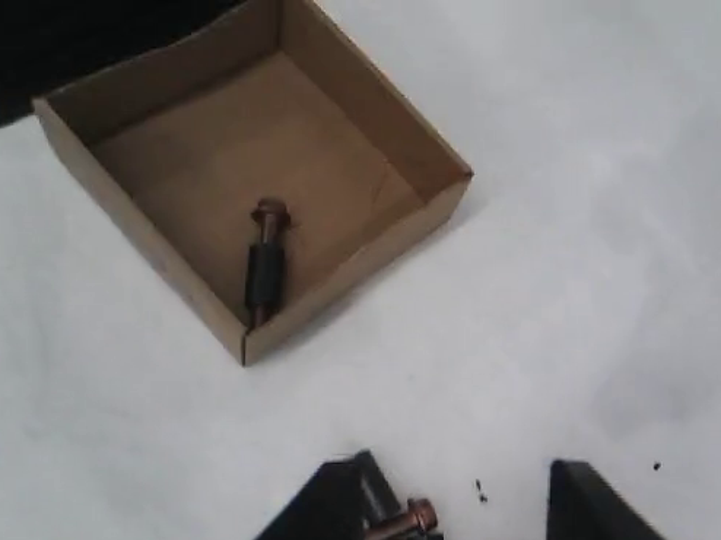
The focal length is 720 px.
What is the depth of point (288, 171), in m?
0.397
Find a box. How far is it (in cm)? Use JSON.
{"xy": [353, 269], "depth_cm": 35.4}
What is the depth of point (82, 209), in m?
0.361
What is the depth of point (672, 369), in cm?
42.1
